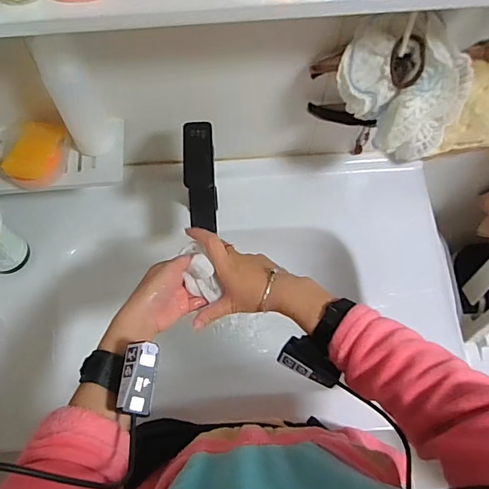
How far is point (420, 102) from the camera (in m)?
0.49
